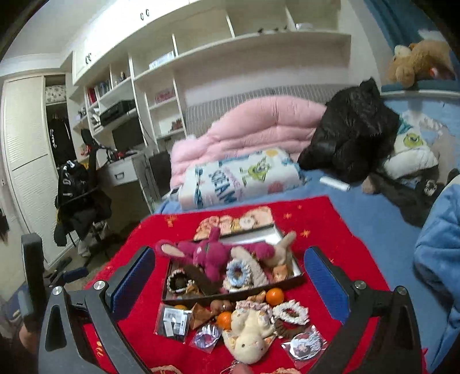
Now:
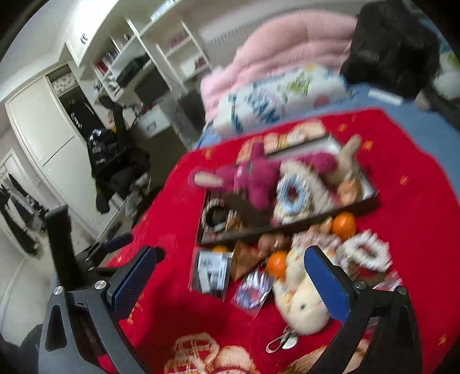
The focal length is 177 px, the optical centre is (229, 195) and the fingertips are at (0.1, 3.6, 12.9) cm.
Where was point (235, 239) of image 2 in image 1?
[193, 300]
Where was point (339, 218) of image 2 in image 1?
[270, 291]
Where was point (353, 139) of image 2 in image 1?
[290, 234]
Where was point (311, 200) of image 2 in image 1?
[251, 278]
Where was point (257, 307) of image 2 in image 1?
[211, 346]
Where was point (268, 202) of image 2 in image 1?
[219, 277]
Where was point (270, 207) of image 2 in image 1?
[220, 280]
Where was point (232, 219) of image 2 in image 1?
[190, 286]
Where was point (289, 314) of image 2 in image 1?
[234, 350]
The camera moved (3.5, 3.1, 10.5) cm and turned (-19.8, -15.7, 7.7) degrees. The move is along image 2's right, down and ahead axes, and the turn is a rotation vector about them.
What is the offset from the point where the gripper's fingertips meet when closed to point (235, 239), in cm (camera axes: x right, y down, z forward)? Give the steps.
Same point in image 1: (193, 300)
Lens distortion: too large to triangulate
Depth by eye ≈ 27.6 cm
Right of the camera ≈ 1.0 cm
Down from the camera ≈ 7.1 cm
Offset = (right, down, depth) − fingertips = (1.0, 7.1, 27.6) − (0.1, 3.6, 12.9) = (0.9, 3.5, 14.7) cm
Between the fingers? no
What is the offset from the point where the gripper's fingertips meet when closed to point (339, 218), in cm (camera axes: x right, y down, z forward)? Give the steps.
Same point in image 1: (270, 291)
Lens distortion: too large to triangulate
Depth by eye ≈ 21.4 cm
Right of the camera ≈ 15.5 cm
Down from the camera ≈ 3.3 cm
Offset = (right, down, depth) − fingertips = (15.5, 3.3, 21.4) − (0.1, 3.6, 12.9) = (15.4, -0.3, 8.5) cm
Between the fingers? no
